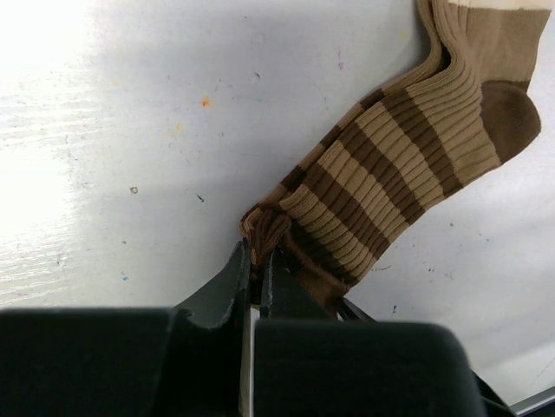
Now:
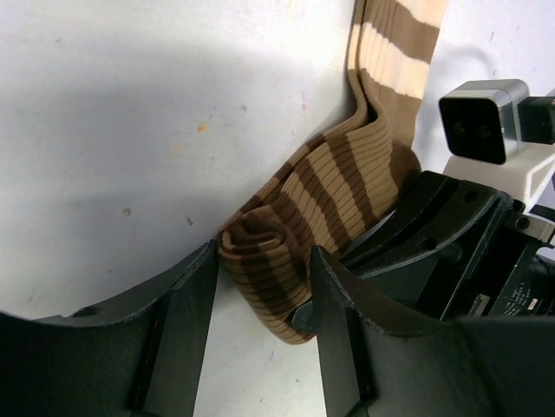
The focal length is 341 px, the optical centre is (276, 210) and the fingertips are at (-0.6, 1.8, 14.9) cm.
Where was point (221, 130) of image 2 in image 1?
[230, 103]
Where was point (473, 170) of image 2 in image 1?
out of view
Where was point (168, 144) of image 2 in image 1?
[169, 122]
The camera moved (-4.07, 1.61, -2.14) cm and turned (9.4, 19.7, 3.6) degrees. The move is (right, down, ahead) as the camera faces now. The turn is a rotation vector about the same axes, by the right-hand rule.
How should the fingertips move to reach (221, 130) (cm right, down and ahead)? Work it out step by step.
Same point in image 1: (230, 103)
Lens distortion: small
With the camera's turn undone = (230, 103) rotated by (-9.4, -19.7, -3.6) degrees = (98, 161)
Disparity in x = 98 - 221 = -123 px
Pixels from centre = 98 - 276 = -178 px
Depth = (focal length × move right - pixels from centre × move ahead) / disparity = (341 × (-4.07) - (-178) × (-2.14)) / (-123) = (-1387.87 - 380.92) / (-123) = -1768.79 / (-123) = 14.4 cm
Right of the camera = (x - centre x) × depth / focal length = (221 - 276) × 14.4 / 341 = -2.3 cm
Down from the camera = (y - centre y) × depth / focal length = (130 - 210) × 14.4 / 341 = -3.4 cm
From the fingertips = (right, down, depth) - fingertips = (-2.3, -3.4, 14.4) - (-0.6, 1.8, 14.9) = (-1.7, -5.2, -0.5) cm
Is that point where the fingertips would close? no
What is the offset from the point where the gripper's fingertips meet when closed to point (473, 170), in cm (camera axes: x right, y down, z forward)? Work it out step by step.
Same point in image 1: out of view, so can't triangulate
Depth by eye ≈ 20.7 cm
Right of the camera ≈ 12.1 cm
Down from the camera ≈ -2.5 cm
From the fingertips = (right, down, depth) - fingertips = (12.1, -2.5, 20.7) - (-0.6, 1.8, 14.9) = (12.7, -4.3, 5.8) cm
Is that point where the fingertips would close? no
